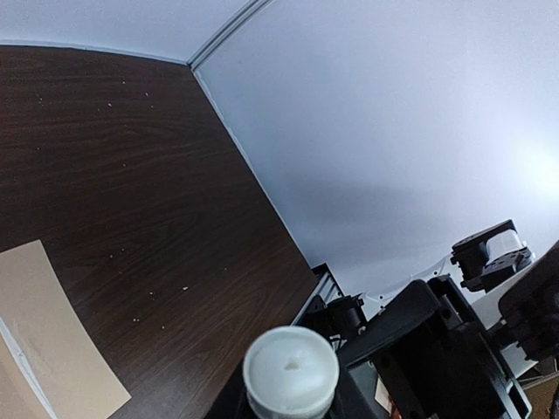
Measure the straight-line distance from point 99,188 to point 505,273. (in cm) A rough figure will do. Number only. 50
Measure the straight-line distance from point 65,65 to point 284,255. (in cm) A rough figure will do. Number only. 62
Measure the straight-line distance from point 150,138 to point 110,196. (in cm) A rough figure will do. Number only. 17
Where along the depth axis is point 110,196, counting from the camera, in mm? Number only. 381
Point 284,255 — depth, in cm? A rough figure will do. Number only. 68
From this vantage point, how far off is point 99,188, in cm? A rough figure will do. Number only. 37
